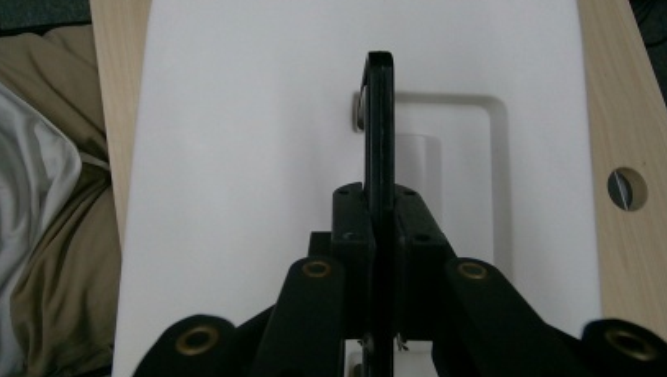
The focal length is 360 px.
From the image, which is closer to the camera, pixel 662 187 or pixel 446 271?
pixel 446 271

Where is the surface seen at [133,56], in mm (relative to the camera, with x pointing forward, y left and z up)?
(345, 195, 129)

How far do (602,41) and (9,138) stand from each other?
668mm

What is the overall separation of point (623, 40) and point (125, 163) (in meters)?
0.57

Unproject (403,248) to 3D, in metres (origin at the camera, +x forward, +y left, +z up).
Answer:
(0.079, -0.016, -0.013)

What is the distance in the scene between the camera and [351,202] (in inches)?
4.04

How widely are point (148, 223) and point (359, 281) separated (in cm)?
13.9

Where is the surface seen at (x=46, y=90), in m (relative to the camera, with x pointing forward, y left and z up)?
(0.404, 0.327, 0.111)

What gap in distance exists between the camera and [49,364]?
38.5cm

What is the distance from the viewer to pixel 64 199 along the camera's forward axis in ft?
1.27

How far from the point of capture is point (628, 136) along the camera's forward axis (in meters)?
0.40

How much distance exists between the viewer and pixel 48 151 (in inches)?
15.22

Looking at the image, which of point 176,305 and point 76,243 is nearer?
point 176,305

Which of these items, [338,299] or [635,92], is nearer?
[338,299]

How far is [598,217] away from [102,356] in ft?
1.92

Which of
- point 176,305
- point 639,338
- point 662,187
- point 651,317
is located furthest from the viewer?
point 662,187

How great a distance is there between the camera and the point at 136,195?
180mm

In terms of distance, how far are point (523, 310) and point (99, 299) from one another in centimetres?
44.4

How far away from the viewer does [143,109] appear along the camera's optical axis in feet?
0.61

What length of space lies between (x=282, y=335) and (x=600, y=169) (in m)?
0.45

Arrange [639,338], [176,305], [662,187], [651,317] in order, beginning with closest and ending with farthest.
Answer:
1. [639,338]
2. [176,305]
3. [651,317]
4. [662,187]

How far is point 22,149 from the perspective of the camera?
0.37 metres

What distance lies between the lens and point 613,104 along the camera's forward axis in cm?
40.4
